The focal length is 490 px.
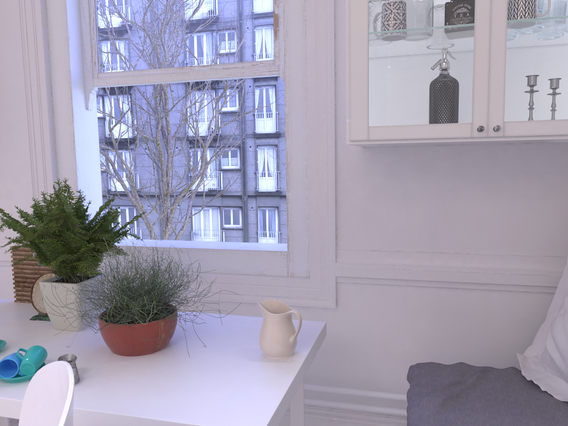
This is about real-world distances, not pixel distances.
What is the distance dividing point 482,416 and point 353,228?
832mm

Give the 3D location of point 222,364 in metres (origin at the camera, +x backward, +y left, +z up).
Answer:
(-1.39, 0.17, -0.43)

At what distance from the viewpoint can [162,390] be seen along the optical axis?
4.07 feet

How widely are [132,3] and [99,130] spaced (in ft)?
13.4

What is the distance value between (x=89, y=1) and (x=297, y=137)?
4.02 feet

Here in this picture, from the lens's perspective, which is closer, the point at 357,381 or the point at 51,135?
the point at 357,381

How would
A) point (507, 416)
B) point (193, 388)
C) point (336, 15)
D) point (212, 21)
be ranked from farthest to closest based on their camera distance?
point (212, 21), point (336, 15), point (507, 416), point (193, 388)

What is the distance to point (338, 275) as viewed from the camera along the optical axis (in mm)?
1972

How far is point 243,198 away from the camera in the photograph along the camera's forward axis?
5.63 meters

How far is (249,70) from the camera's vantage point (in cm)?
214

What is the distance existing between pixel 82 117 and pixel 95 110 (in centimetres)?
11

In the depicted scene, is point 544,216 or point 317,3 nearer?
point 544,216

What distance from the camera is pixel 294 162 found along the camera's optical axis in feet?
6.66

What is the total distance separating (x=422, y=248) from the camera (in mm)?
1895

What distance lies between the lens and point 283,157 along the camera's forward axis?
215 inches

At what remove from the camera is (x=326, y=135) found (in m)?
1.94

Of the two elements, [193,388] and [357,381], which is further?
[357,381]

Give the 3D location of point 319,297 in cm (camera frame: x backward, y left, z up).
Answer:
(-202, -15, -35)

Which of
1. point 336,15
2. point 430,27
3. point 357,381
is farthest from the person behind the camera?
point 357,381

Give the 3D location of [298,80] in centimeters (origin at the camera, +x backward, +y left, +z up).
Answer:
(-199, -6, 54)

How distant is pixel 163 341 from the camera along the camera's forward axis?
149 cm

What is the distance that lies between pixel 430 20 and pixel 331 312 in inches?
45.4

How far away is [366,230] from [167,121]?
7.27ft
